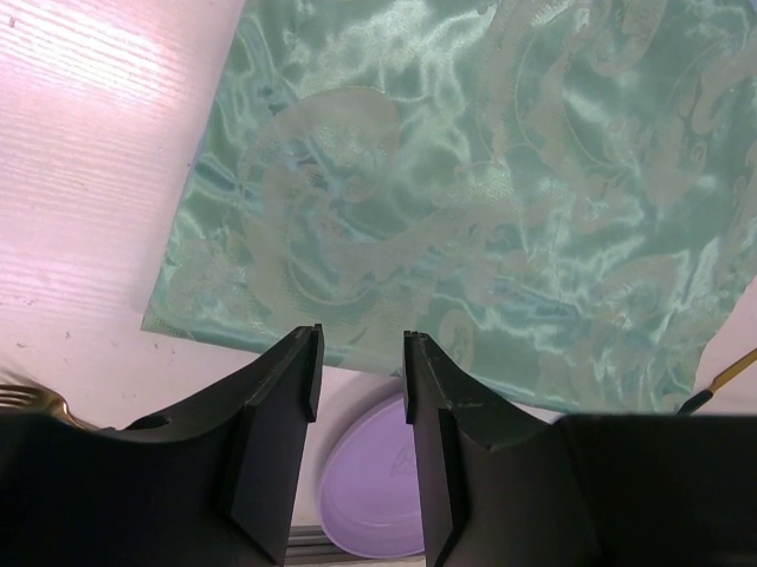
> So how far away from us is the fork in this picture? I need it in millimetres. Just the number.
292
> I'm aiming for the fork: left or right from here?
left
